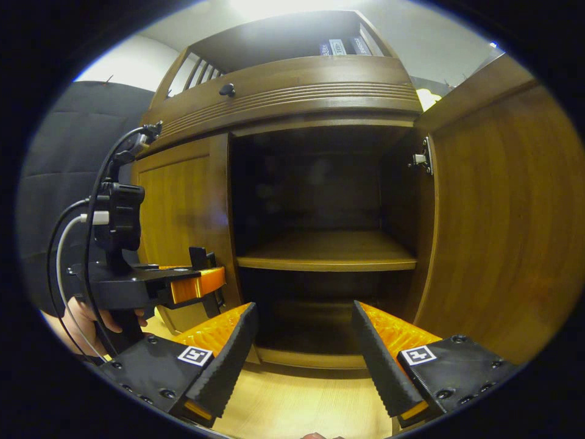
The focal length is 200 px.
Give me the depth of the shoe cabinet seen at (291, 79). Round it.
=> 23 centimetres
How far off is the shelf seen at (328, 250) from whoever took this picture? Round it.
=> 33 centimetres
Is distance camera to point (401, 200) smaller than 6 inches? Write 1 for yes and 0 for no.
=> 0
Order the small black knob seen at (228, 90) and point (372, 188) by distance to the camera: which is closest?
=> the small black knob seen at (228, 90)
